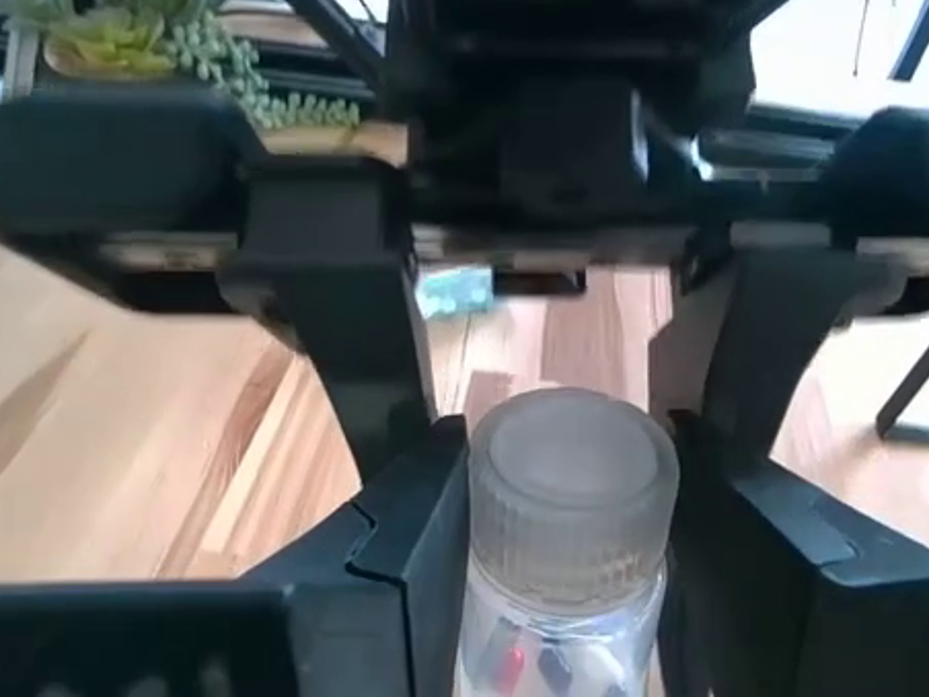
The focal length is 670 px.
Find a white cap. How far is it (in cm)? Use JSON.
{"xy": [572, 457], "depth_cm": 10.1}
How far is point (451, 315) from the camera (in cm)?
35.2
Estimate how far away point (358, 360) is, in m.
0.11
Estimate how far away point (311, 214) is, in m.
0.09
